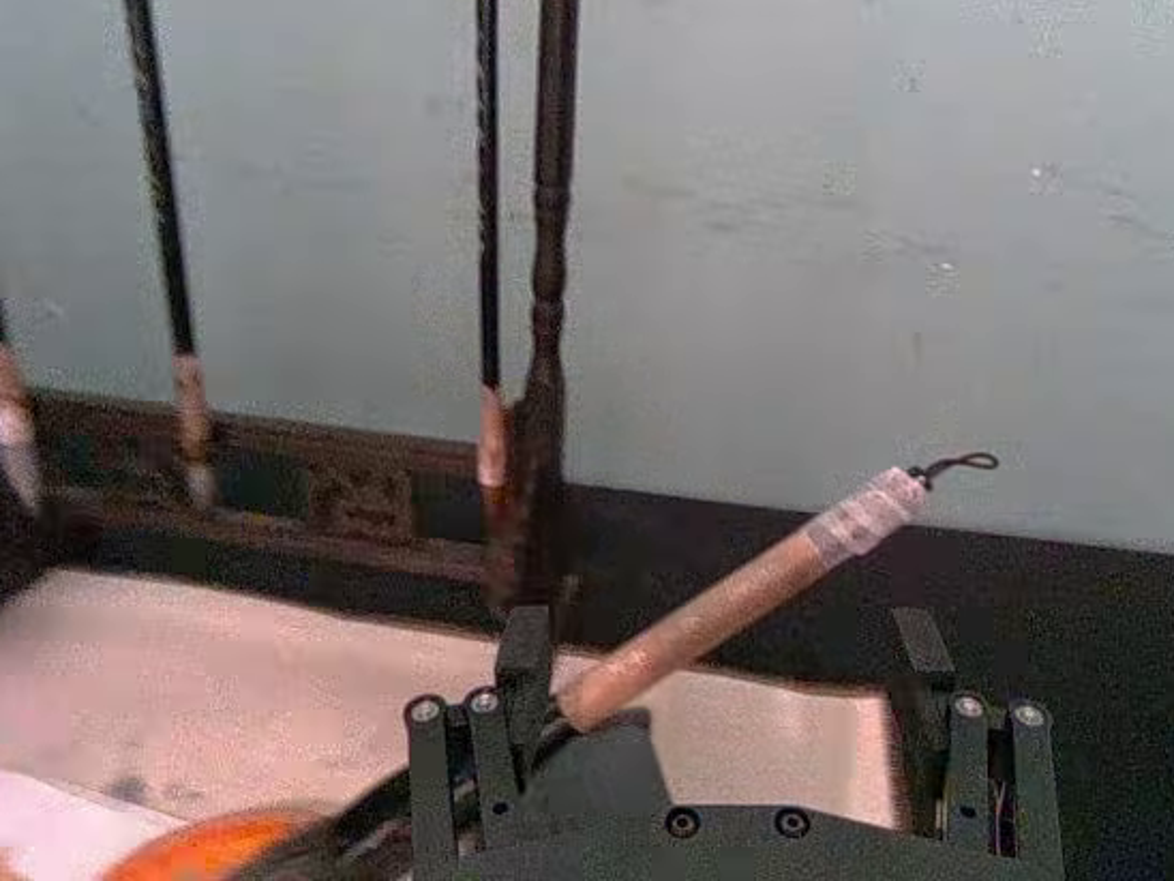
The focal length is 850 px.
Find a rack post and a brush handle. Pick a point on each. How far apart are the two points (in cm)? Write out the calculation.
Rack post: at (553, 239), depth ≈ 29.1 cm
Brush handle: at (729, 609), depth ≈ 22.8 cm
Offset across the image ≈ 12.4 cm
Depth offset = 29.1 − 22.8 = 6.3 cm
Distance = √(offset across the image² + depth offset²) = √(12.4² + 6.3²) = 13.9 cm
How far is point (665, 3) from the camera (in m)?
0.424
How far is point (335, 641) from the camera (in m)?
0.370
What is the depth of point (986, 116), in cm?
42.1
